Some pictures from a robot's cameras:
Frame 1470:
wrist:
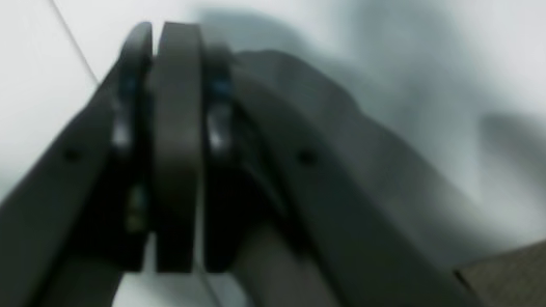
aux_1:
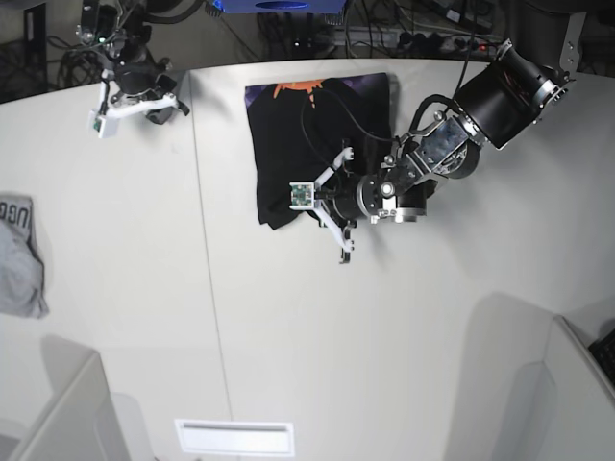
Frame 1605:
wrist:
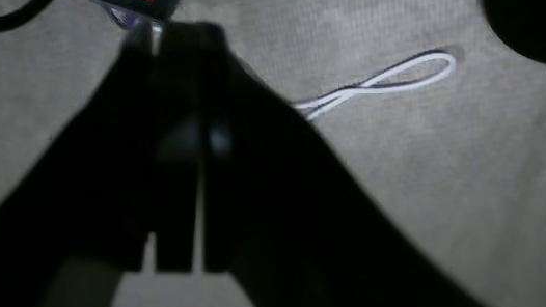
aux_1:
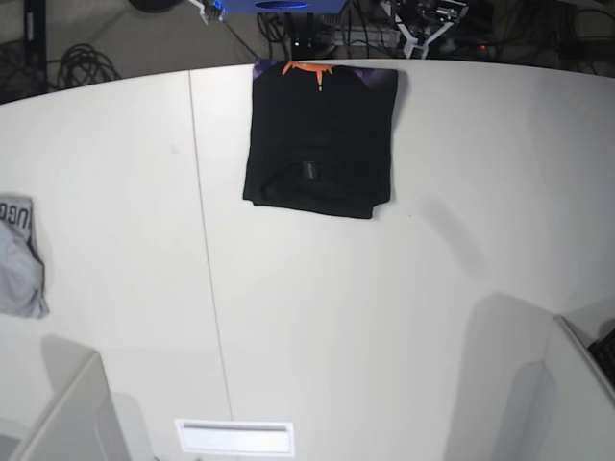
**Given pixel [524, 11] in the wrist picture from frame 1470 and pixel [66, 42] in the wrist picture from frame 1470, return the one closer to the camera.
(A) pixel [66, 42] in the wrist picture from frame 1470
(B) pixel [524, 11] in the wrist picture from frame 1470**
B

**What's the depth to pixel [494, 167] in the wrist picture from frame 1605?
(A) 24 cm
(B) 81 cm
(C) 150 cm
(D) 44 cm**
B

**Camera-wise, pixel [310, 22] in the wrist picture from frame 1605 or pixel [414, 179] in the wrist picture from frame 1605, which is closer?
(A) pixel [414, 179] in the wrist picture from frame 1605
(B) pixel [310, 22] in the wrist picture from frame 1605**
B

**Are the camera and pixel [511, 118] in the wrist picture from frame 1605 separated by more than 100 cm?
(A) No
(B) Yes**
A

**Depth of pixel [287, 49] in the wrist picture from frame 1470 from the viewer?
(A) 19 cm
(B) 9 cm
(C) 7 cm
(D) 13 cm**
D

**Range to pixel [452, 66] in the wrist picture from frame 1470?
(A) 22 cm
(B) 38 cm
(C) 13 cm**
C

